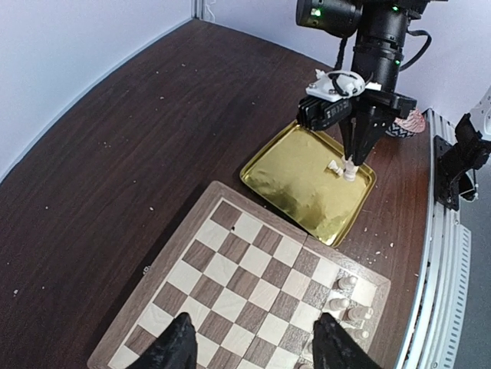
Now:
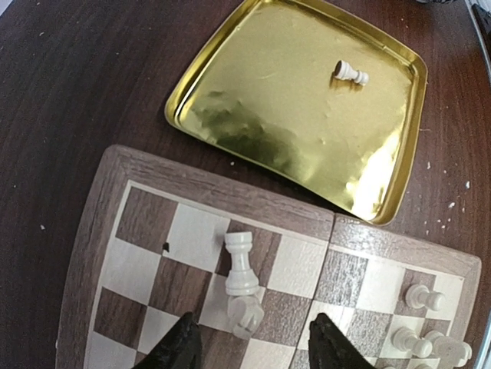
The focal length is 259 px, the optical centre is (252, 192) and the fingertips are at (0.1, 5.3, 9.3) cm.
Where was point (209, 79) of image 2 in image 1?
[261, 165]
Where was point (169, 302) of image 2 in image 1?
[228, 252]
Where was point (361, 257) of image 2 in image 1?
[317, 255]
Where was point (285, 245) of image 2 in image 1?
[284, 241]
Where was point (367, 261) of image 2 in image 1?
[319, 258]
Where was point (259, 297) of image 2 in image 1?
[268, 259]
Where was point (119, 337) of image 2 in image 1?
[195, 264]
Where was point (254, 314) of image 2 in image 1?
[264, 267]
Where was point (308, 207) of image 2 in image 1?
[296, 228]
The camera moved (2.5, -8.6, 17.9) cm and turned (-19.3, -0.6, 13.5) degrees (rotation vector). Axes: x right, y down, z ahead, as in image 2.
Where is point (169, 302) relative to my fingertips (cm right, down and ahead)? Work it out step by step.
In image 1: (228, 252)
Lens distortion: significant, but it mostly cancels in the depth
Corrected for the turn = (228, 252) rotated by (19.3, 0.6, -13.5) degrees = (235, 168)
Shift in y = 168 - 302 = -134 px
Pixels from centre = 168 - 192 = -24 px
Depth = (focal length * move down - pixels from centre * move ahead) / shift = (259 * (-8.6) - (-24) * 17.9) / (-134) = (-2227.4 - (-429.6)) / (-134) = -1797.8 / (-134) = 13.4 cm
Right of the camera: about -4.7 cm
Down from the camera: about 6.3 cm
From the fingertips = (right, down, depth) - fingertips = (-4.7, 6.3, 13.4) - (0.1, 5.3, 9.3) = (-4.8, 1.0, 4.1) cm
Between the fingers? no
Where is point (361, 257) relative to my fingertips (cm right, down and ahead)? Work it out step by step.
In image 1: (317, 255)
Lens distortion: significant, but it mostly cancels in the depth
Corrected for the turn = (317, 255) rotated by (19.3, 0.6, -13.5) degrees = (321, 150)
Shift in y = 150 - 257 = -107 px
Pixels from centre = 150 - 192 = -42 px
Depth = (focal length * move down - pixels from centre * move ahead) / shift = (259 * (-8.6) - (-42) * 17.9) / (-107) = (-2227.4 - (-751.8)) / (-107) = -1475.6 / (-107) = 13.8 cm
Right of the camera: about 6.3 cm
Down from the camera: about 3.8 cm
From the fingertips = (right, down, depth) - fingertips = (6.3, 3.8, 13.8) - (0.1, 5.3, 9.3) = (6.2, -1.5, 4.5) cm
Between the fingers? no
